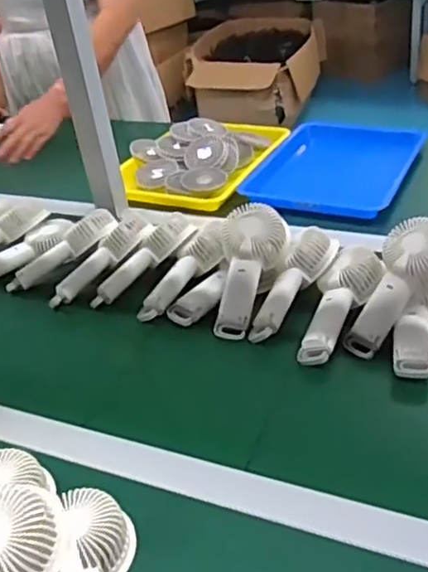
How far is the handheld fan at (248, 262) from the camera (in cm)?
78.8
